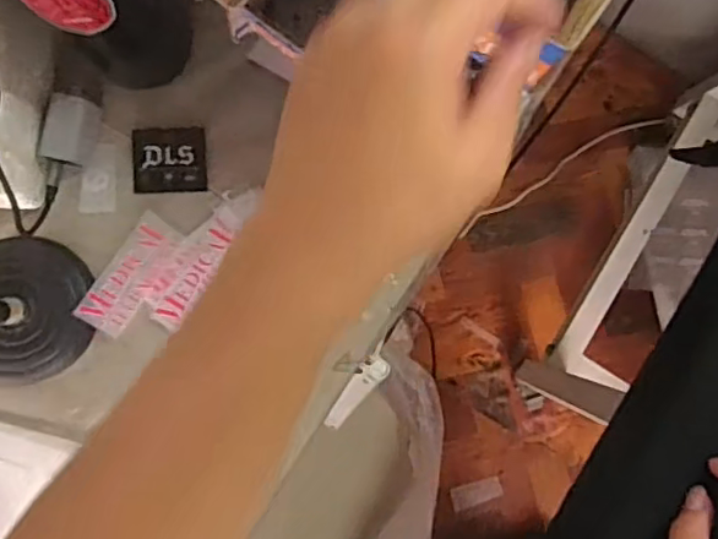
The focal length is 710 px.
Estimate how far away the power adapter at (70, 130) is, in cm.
52.0
